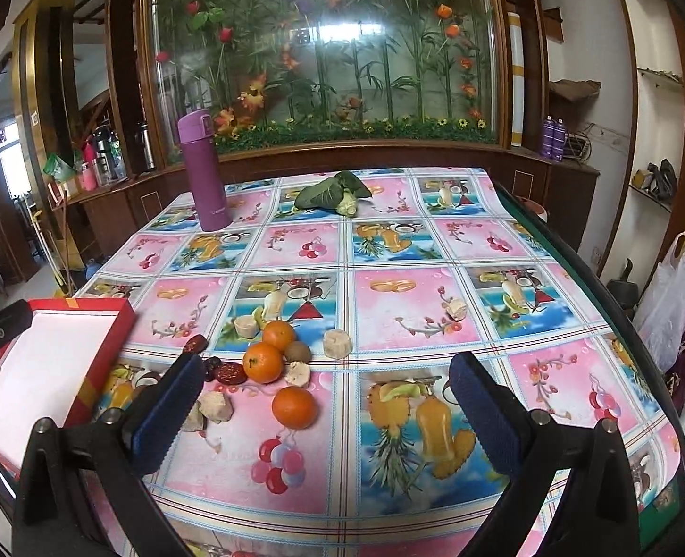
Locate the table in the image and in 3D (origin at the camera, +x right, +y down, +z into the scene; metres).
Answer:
[424, 253], at (0.114, -0.034, 0.395)

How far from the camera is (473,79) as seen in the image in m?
1.083

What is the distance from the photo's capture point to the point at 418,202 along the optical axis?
54.3cm

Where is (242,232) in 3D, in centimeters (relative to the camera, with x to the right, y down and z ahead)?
(-17.5, -8.1, 48.5)

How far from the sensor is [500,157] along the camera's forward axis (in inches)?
46.56

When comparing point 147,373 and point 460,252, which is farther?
point 460,252

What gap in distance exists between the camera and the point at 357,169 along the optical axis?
1286 millimetres

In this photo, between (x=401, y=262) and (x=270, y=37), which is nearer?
(x=401, y=262)

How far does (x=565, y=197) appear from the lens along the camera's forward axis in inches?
44.68

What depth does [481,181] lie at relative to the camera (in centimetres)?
56.3

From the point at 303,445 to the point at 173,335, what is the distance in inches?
7.76

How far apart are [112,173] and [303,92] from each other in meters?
1.250

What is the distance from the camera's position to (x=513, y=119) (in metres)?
1.186

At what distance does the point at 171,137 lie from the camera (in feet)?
4.056

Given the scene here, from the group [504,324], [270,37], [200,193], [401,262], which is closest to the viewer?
[504,324]

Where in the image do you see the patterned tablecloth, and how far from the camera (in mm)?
(400, 300), 317 mm

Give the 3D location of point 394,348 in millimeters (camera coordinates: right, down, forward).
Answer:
(48, 65, 263)

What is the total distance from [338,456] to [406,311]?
169mm

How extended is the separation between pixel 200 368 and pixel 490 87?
1.621 m
